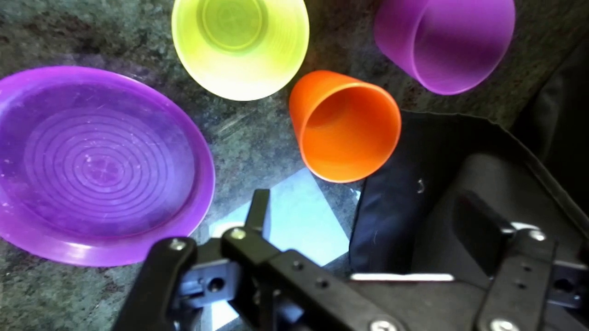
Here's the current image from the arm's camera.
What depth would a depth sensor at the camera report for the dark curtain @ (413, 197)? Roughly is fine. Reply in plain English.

It's roughly 40 centimetres from the lens.

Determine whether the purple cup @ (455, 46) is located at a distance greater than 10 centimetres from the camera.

yep

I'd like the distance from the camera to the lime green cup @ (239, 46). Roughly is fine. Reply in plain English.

It's 27 centimetres away.

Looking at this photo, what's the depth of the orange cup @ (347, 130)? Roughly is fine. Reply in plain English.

The camera is 29 centimetres from the orange cup @ (347, 130).

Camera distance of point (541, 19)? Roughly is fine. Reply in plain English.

Roughly 33 centimetres.

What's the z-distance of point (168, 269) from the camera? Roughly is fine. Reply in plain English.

It's 10 centimetres away.

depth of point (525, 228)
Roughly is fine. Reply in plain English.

12 centimetres or so.

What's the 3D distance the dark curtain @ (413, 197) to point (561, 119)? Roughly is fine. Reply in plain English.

Close to 18 centimetres.

